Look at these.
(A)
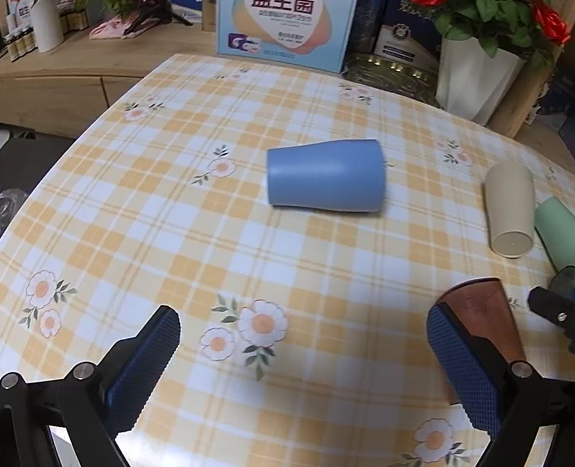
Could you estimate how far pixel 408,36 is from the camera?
That's 597 millimetres.
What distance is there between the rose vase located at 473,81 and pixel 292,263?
Straight line: 470 millimetres.
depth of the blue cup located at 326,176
It's roughly 262 millimetres from the lens.
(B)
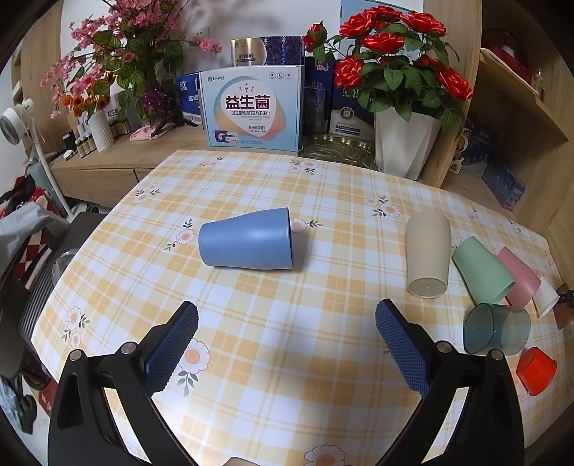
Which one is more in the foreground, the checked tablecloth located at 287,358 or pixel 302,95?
The checked tablecloth located at 287,358 is closer to the camera.
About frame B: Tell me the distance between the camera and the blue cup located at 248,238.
It's 232 millimetres away.
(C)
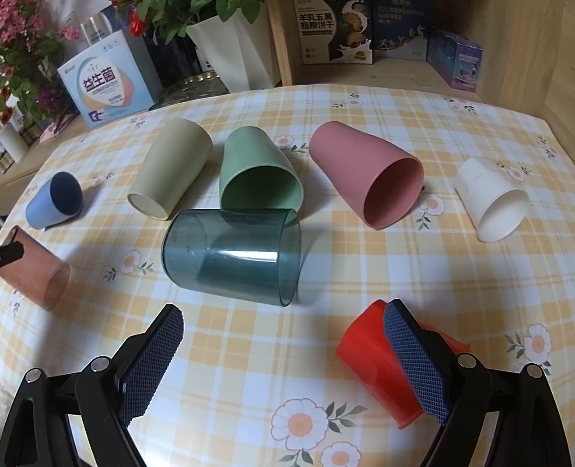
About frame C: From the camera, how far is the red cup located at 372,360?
132 millimetres, roughly.
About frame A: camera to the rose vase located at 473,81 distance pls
The depth is 427 millimetres.
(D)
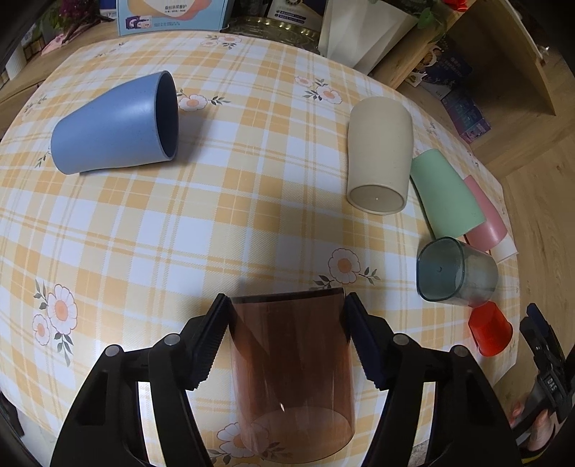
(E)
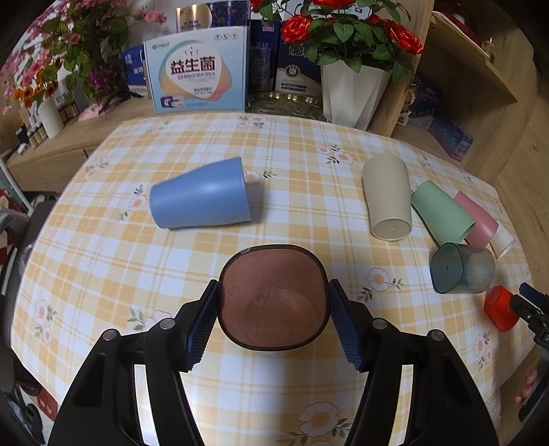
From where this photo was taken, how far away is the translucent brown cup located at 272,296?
About 102 millimetres.
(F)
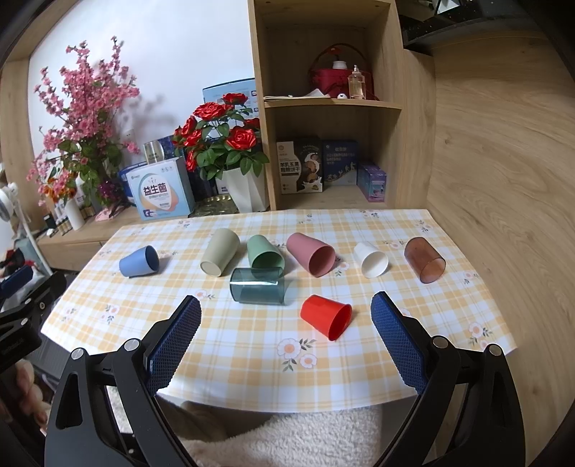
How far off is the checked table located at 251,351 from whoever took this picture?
328 millimetres from the camera.
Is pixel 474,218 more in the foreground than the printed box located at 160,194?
yes
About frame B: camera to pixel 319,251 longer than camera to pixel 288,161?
no
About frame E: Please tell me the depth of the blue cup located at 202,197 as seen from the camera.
Roughly 196 millimetres.
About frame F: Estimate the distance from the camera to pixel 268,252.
Looks like 489 millimetres.
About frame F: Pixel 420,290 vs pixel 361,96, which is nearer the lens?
Pretty sure it's pixel 420,290.
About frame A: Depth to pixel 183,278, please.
I'd say 249 millimetres.
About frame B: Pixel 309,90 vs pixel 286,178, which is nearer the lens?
It looks like pixel 286,178 is nearer.
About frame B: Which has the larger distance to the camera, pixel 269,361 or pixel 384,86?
Pixel 384,86 is more distant.
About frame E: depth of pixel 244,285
105 millimetres.
